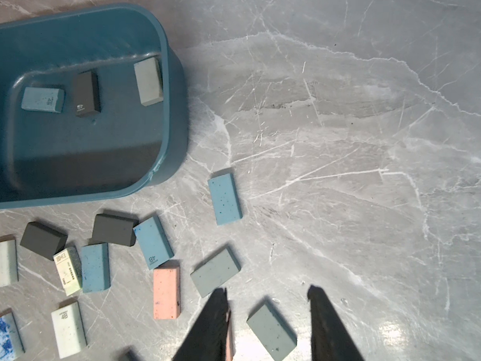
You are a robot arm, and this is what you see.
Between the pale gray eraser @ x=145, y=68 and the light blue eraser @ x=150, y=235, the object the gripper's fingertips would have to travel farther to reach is the pale gray eraser.
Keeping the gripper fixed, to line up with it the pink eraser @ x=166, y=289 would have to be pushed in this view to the right.
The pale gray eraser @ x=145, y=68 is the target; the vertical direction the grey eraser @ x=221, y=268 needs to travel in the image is up.
